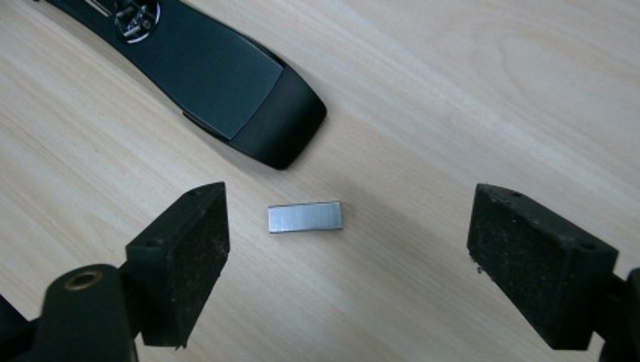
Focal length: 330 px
Q: Depth to the surface at column 254, row 334, please. In metres, please. Reply in plain English.
A: About 0.159 m from the camera.
Q: camera to the surface at column 482, row 303 distance pls
In metres, please. Reply in plain English.
A: 0.146 m.
Q: What depth would a depth sensor at the camera report for the surface at column 272, row 67? In metres, please. Reply in plain English.
A: The camera is 0.155 m from the surface at column 272, row 67.
Q: I want to know how far the surface at column 482, row 303 is from the surface at column 272, row 67. In metres, please. Reply in plain English.
A: About 0.145 m apart.
Q: What's the range from the camera to the surface at column 613, row 225? In metres, please. Reply in plain English.
A: About 0.141 m from the camera.
Q: Is the surface at column 503, row 165 more remote from the camera than the surface at column 67, row 242? Return a boolean.
A: false
